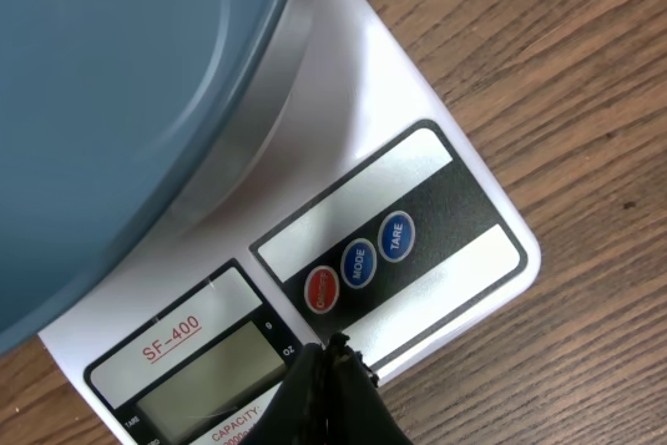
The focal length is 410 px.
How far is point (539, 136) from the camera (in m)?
0.136
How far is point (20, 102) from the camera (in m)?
0.127
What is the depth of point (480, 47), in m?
0.138
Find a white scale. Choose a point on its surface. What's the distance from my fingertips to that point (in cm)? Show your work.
Where the fingertips would meet: pixel (328, 364), depth: about 9.5 cm
White scale: pixel (365, 241), depth: about 12.5 cm
Ahead = object depth - fingertip depth = 12.5 - 9.5 = 3.0 cm
Right of the fingertips: about 1.1 cm
Down from the fingertips: about -2.8 cm
Total distance = sqrt(ahead^2 + right^2 + down^2) = sqrt(3.0^2 + 1.1^2 + (-2.8)^2) = 4.2 cm
